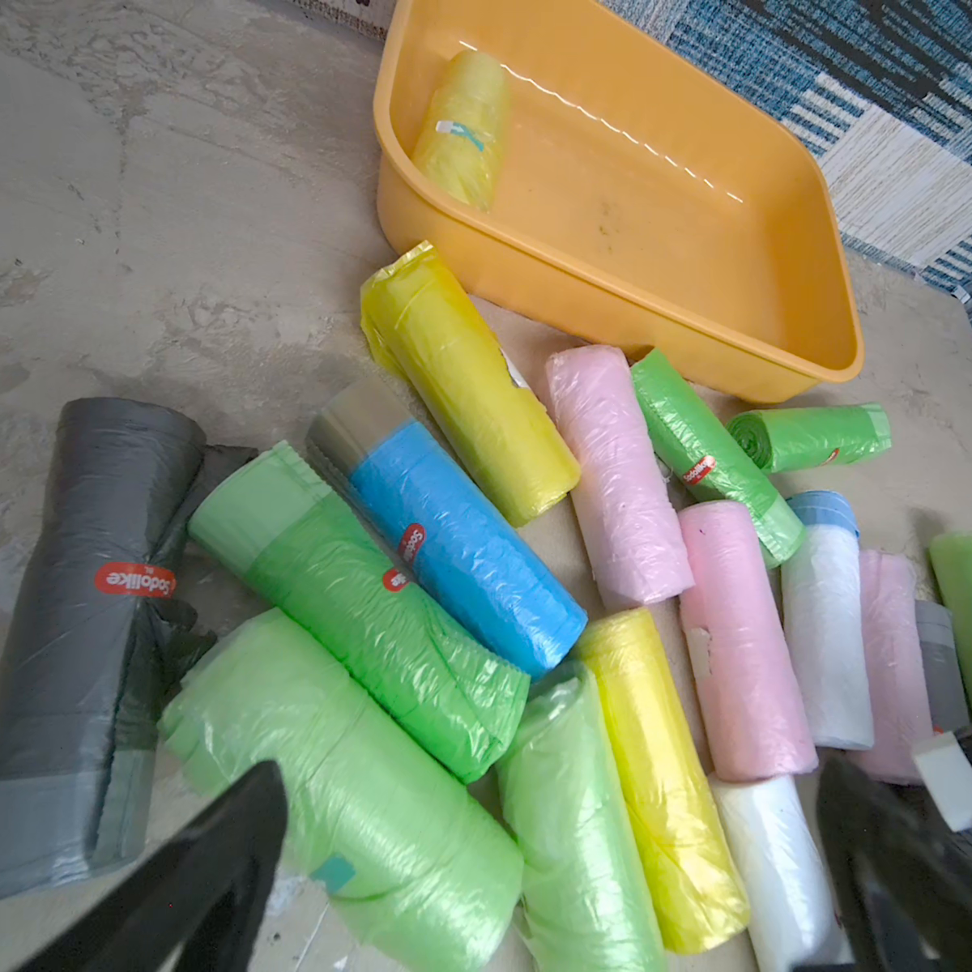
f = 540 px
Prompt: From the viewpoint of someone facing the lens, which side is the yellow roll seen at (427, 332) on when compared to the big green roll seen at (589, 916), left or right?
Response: right

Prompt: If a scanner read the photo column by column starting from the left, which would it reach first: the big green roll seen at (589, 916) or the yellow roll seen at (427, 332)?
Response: the yellow roll

